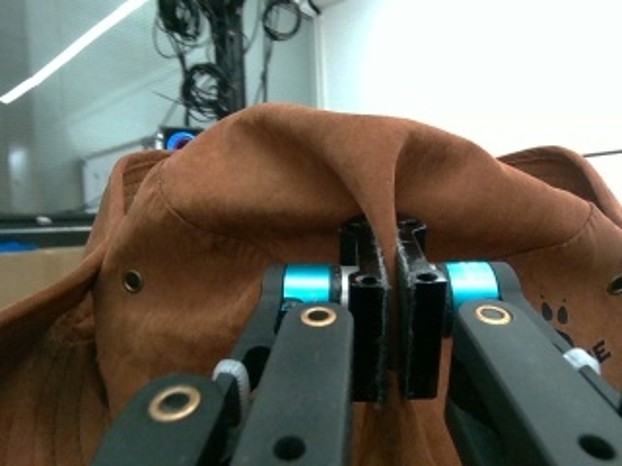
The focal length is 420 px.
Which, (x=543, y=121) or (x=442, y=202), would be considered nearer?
(x=442, y=202)

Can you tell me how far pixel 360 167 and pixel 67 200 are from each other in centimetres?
275.2

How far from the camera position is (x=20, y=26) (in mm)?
2311

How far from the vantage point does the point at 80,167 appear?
2501mm

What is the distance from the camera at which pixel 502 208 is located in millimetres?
136

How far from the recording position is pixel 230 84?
1.703 metres

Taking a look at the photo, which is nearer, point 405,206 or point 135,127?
point 405,206

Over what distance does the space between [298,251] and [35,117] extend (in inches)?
108.34

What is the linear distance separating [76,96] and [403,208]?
9.252 feet

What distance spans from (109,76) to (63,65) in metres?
0.237

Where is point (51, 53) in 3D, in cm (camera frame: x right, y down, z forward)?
(-142.8, -99.3, 239.7)

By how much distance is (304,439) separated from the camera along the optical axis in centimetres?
4.9

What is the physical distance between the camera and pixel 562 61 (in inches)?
95.17

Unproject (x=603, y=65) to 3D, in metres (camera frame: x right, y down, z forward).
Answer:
(1.643, -0.945, 2.266)

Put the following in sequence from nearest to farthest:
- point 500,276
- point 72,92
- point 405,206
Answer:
point 500,276 < point 405,206 < point 72,92

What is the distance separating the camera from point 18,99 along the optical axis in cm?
231.8

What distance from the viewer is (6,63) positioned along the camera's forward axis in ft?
7.490

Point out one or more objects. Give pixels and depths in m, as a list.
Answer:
- hat [243,195]: 0.127 m
